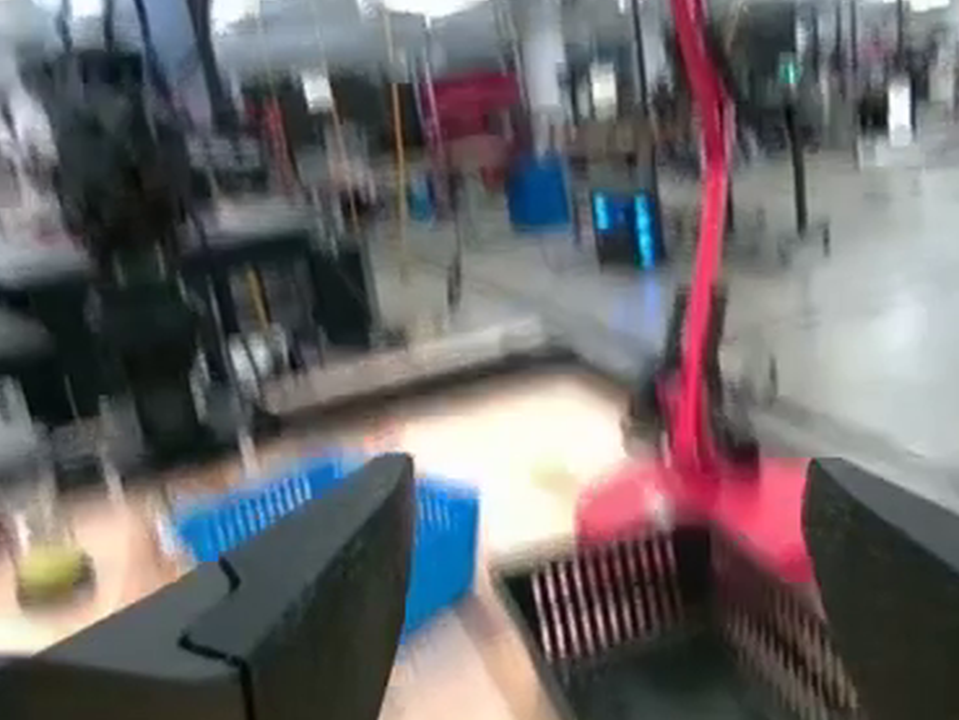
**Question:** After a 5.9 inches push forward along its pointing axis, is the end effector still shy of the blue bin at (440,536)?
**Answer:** Yes.

